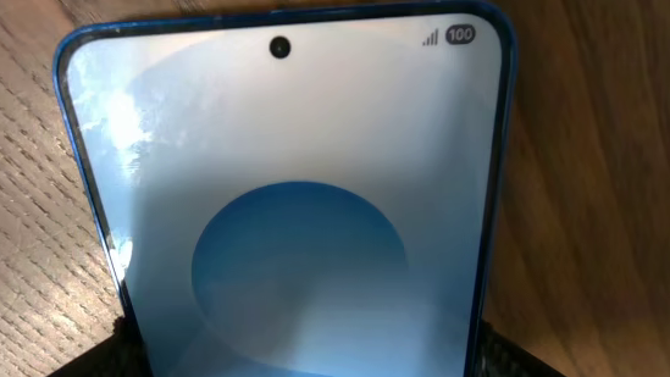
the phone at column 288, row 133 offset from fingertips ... Left 0.3 centimeters, up 5.5 centimeters and back 0.4 centimeters
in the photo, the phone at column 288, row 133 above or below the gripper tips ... Above
